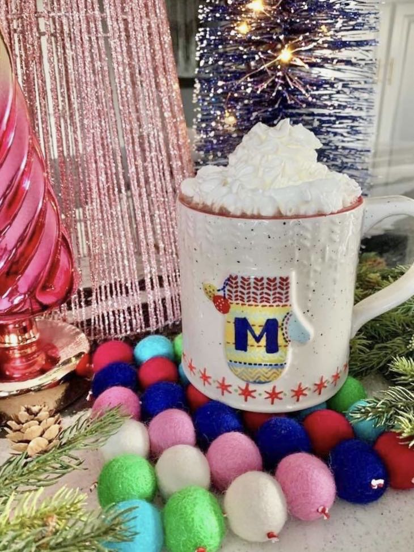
<question>Give me the depth of the blue felt ball seen at (x=358, y=472). (Unit: centimeters)</question>
<answer>The depth is 30.5 centimetres.</answer>
<question>Give me the depth of the white felt ball seen at (x=256, y=506). (Unit: centimeters)</question>
<answer>The depth is 28.9 centimetres.</answer>
<question>Give me the depth of the green felt ball seen at (x=126, y=480). (Unit: centimeters)</question>
<answer>The depth is 30.0 centimetres.</answer>
<question>Give me the depth of the whipped cream swirl. (Unit: centimeters)</question>
<answer>The depth is 32.4 centimetres.</answer>
